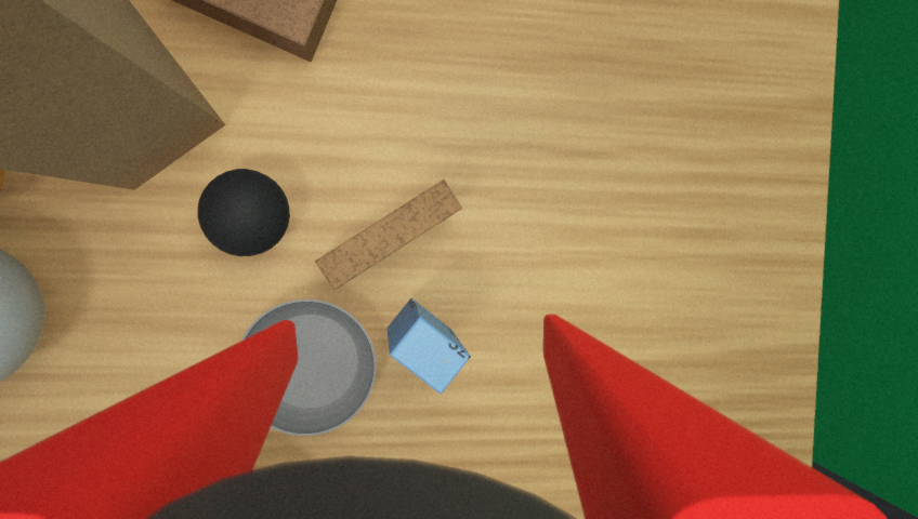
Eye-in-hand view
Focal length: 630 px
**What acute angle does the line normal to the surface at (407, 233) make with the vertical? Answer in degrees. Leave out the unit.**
1

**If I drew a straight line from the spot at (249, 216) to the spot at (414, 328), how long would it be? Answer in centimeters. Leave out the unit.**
9

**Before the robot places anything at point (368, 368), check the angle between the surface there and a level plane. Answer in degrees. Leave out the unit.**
62

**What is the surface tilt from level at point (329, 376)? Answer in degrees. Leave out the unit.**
0

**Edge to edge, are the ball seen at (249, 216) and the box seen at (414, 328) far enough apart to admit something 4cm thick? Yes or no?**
Yes.

